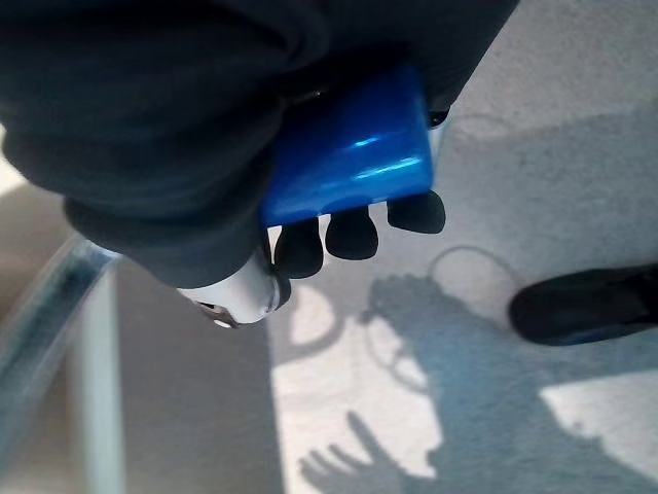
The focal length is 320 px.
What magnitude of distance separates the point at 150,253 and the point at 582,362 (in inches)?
18.43

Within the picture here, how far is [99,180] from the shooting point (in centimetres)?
5.4

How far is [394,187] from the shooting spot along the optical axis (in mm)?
88

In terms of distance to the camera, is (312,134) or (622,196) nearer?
(312,134)

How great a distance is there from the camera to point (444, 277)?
42.0 cm

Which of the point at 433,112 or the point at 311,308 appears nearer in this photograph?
the point at 433,112

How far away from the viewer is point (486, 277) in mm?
406

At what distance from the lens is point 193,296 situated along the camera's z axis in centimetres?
9.8

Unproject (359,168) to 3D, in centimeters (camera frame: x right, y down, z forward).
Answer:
(1.2, -2.5, 8.5)

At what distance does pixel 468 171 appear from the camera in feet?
1.39

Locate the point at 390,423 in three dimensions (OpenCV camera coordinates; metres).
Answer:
(0.099, 0.207, 0.418)

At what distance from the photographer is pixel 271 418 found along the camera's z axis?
0.47 m

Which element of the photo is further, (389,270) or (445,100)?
(389,270)

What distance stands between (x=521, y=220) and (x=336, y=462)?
1.281 feet

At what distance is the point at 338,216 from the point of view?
0.13 meters

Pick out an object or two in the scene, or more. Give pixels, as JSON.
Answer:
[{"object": "blue grip", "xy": [350, 154]}]

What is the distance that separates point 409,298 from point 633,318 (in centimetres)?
22.9

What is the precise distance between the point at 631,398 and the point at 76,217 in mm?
512
